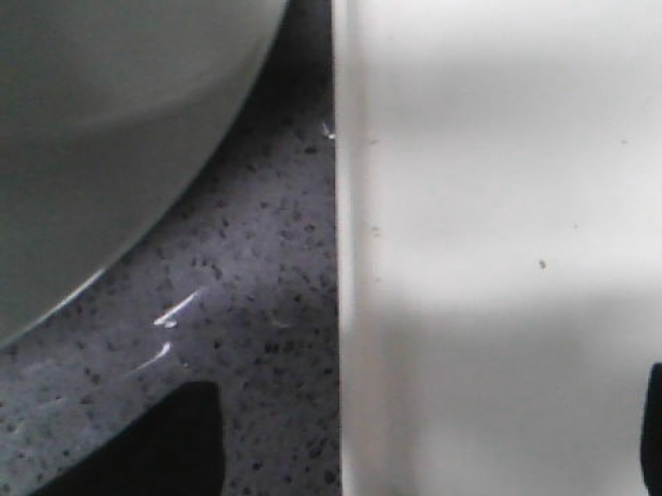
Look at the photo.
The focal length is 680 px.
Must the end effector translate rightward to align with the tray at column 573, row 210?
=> Yes
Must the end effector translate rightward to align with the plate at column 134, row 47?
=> No
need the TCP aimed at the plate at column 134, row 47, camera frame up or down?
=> Up
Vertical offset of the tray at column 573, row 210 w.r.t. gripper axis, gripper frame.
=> 16 mm up
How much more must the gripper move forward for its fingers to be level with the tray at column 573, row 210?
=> 63 mm
